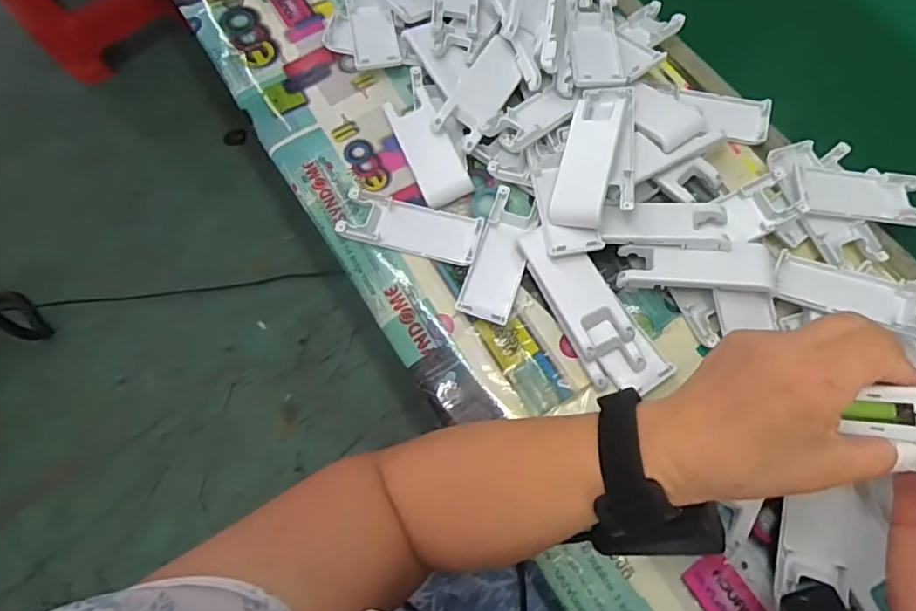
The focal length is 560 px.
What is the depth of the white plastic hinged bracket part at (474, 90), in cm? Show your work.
Edge pixels: (501, 36), (439, 127)
True span: about 8.8 cm
Span in pixels = sqrt((501 - 439)^2 + (127 - 36)^2) = 110 px
Depth = focal length * true span / span in pixels = 560 * 8.8 / 110 = 44.8 cm
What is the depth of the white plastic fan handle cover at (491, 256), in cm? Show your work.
Edge pixels: (508, 187), (466, 315)
True span: about 10.0 cm
Span in pixels = sqrt((508 - 466)^2 + (315 - 187)^2) = 135 px
Depth = focal length * true span / span in pixels = 560 * 10.0 / 135 = 41.5 cm
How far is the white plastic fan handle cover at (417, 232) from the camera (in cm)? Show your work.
Edge pixels: (336, 221), (474, 256)
True span: about 10.8 cm
Span in pixels = sqrt((474 - 336)^2 + (256 - 221)^2) = 142 px
Depth = focal length * true span / span in pixels = 560 * 10.8 / 142 = 42.6 cm
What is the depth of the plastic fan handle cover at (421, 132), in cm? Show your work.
Edge pixels: (410, 70), (471, 192)
True span: about 11.1 cm
Span in pixels = sqrt((471 - 410)^2 + (192 - 70)^2) = 136 px
Depth = focal length * true span / span in pixels = 560 * 11.1 / 136 = 45.7 cm
